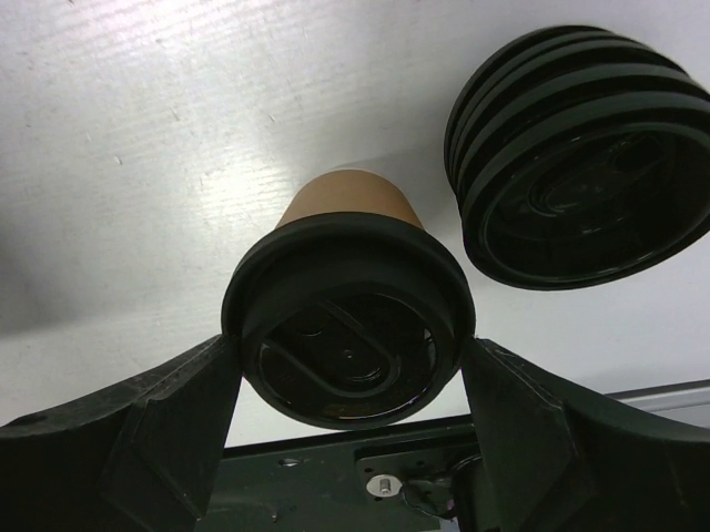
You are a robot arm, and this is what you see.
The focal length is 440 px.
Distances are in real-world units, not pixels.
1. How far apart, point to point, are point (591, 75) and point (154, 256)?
It's about 22.2 cm.
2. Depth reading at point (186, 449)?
Approximately 9.6 cm.
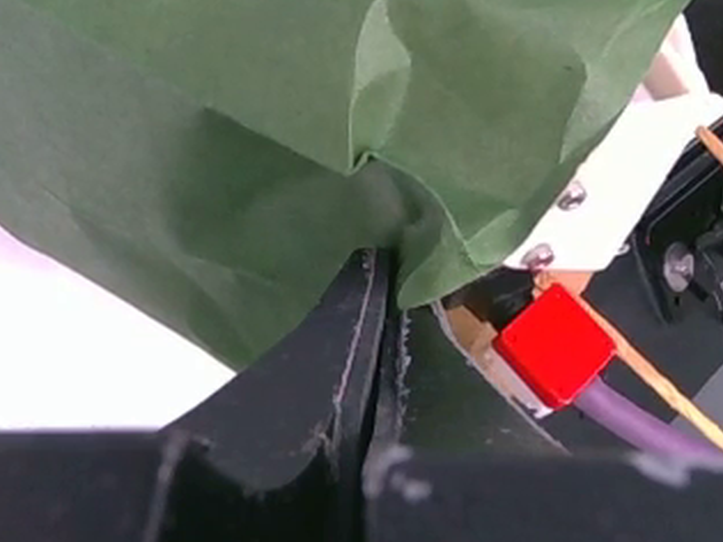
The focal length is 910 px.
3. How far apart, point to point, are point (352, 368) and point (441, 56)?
It's about 4.8 cm.
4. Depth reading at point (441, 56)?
Approximately 12.1 cm.
